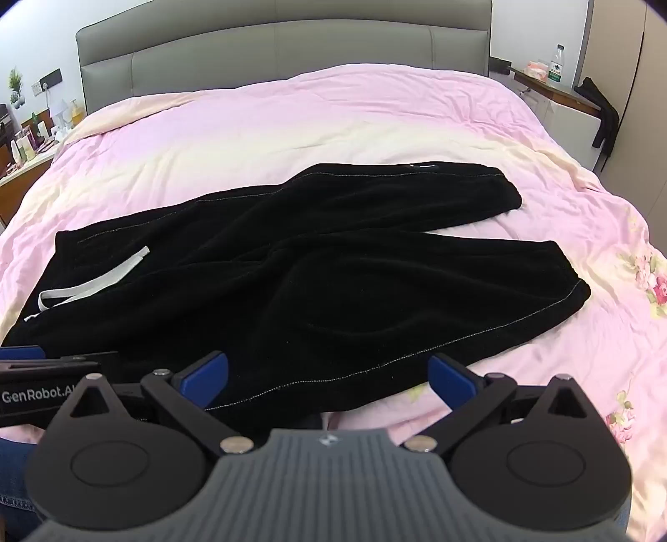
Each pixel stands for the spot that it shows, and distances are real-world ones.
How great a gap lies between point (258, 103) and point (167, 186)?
1.377 ft

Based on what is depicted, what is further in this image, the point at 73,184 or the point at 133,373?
the point at 73,184

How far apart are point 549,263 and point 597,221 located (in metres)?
0.277

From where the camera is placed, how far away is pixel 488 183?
0.549 metres

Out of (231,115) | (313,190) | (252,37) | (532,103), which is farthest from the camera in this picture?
(532,103)

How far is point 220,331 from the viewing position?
1.172 feet

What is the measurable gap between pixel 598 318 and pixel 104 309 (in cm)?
73.8

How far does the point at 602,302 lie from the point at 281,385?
0.531 metres

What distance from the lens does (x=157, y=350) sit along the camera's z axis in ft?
1.094

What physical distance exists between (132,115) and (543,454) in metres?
1.192

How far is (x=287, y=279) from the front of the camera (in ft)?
1.312

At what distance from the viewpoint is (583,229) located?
0.503 m

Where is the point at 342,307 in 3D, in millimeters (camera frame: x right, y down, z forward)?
(12, 30, 377)

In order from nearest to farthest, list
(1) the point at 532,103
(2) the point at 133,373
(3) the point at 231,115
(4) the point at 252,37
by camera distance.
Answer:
(2) the point at 133,373 → (3) the point at 231,115 → (4) the point at 252,37 → (1) the point at 532,103

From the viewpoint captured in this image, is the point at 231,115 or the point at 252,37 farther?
the point at 252,37

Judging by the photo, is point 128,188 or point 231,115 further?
point 231,115

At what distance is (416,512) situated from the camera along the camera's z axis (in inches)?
1.56

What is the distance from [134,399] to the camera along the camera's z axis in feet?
0.249

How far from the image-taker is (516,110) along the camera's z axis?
0.830 meters

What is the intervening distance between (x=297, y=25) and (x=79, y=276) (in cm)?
119.0

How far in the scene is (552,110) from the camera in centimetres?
104.4

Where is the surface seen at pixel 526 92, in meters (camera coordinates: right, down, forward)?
(0.995, -0.968, 1.163)

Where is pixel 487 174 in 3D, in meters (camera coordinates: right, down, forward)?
(0.324, -0.224, 0.575)
